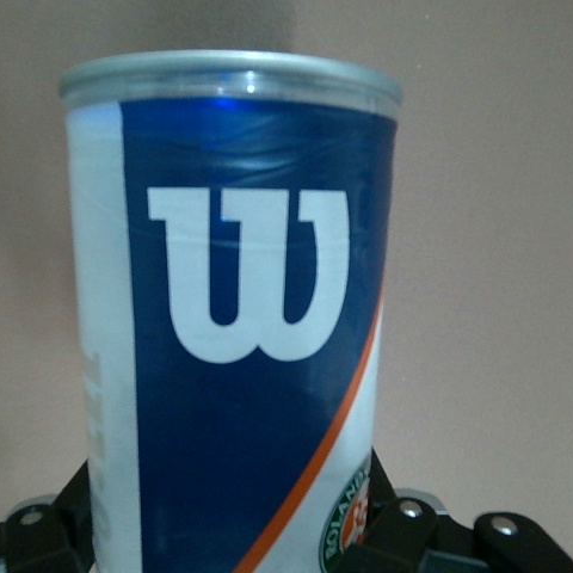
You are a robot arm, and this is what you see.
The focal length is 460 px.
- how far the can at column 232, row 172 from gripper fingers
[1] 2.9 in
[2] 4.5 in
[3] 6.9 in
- [2]
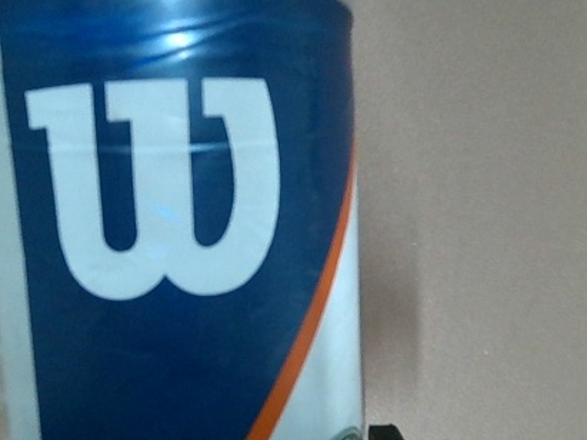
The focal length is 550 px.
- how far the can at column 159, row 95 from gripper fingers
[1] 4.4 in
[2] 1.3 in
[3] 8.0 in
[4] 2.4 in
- [1]
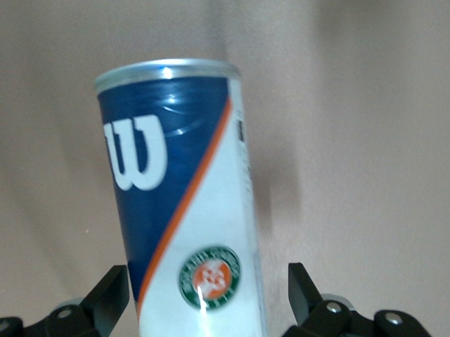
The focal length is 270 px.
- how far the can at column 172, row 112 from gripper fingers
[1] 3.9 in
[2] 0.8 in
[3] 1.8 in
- [1]
